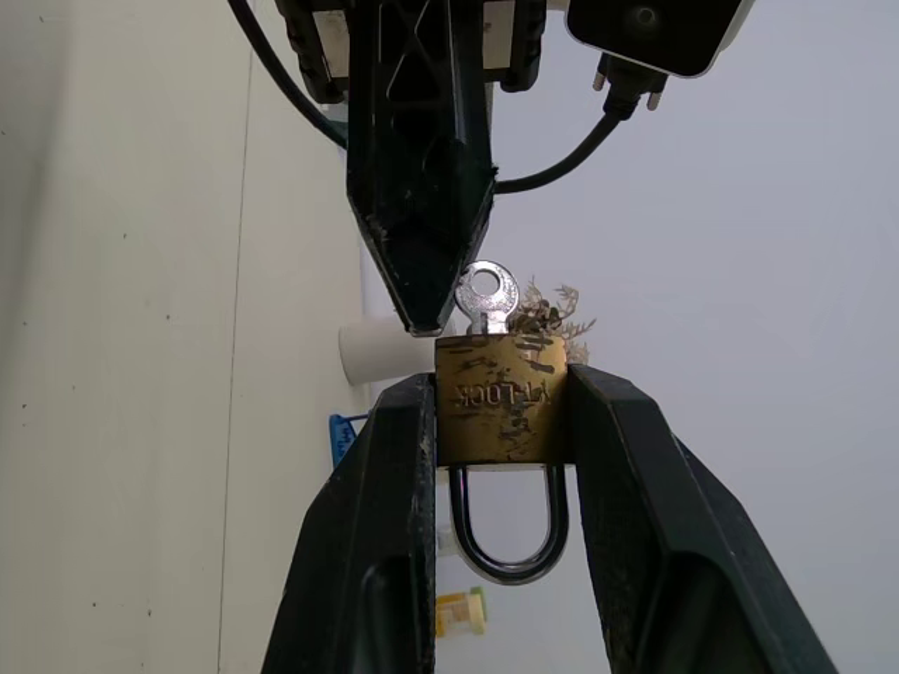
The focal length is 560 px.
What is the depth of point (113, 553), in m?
0.21
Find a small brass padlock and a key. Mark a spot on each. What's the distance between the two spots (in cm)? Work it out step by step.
Small brass padlock: at (500, 398), depth: about 9.6 cm
Key: at (489, 298), depth: about 10.5 cm
Gap in the image plane: about 1.8 cm
Depth gap = 10.5 - 9.6 = 0.9 cm
Straight-line distance = sqrt(gap in the image plane^2 + depth gap^2) = sqrt(1.8^2 + 0.9^2) = 2.0 cm
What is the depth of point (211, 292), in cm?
33.1
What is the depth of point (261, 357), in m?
0.38
